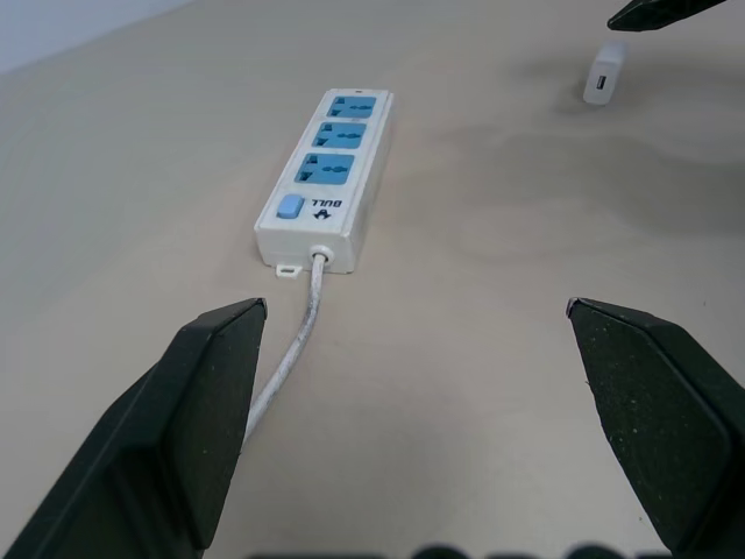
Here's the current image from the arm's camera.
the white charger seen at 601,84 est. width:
0.02 m
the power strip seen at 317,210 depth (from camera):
0.27 m
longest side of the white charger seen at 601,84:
0.06 m
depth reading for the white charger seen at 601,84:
0.38 m
